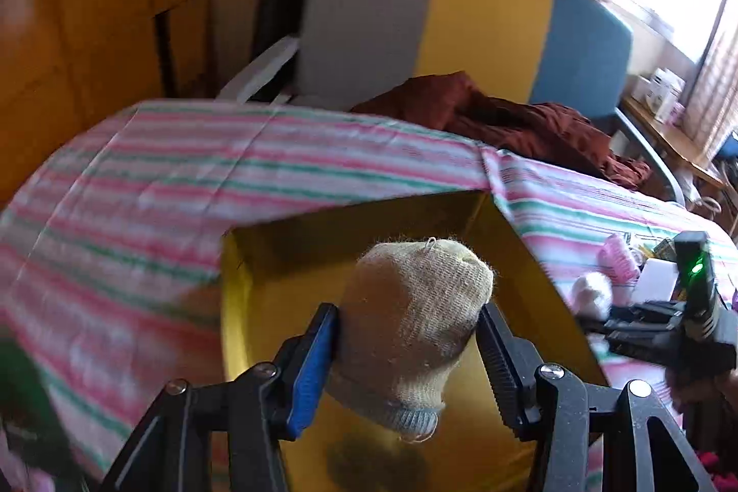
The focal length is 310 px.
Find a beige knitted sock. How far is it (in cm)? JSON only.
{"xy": [414, 319], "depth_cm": 11.3}
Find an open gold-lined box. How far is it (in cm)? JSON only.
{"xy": [531, 273], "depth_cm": 29.0}
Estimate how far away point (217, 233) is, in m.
0.305
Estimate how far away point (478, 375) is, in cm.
25.6
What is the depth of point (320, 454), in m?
0.189
